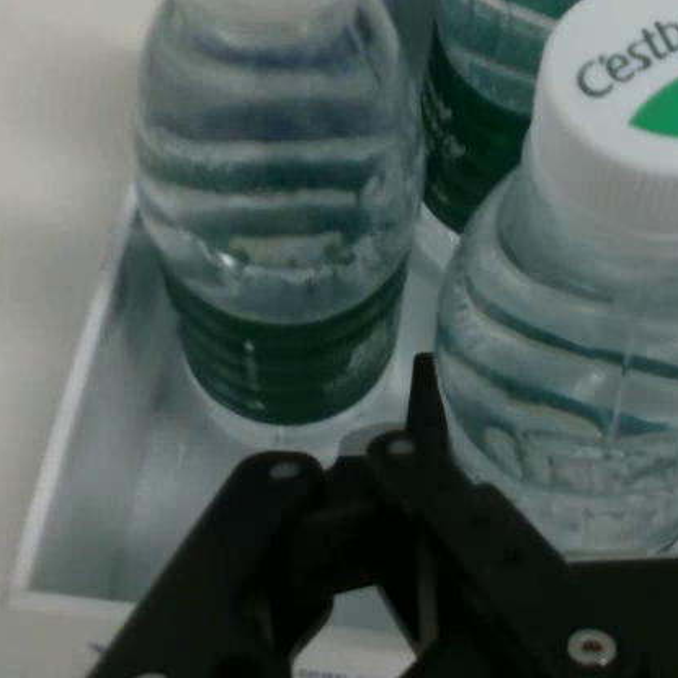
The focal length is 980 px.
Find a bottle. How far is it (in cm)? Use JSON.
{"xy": [278, 139], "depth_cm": 17.6}
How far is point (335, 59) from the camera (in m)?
0.17
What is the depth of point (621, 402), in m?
0.14
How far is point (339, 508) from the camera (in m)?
0.14
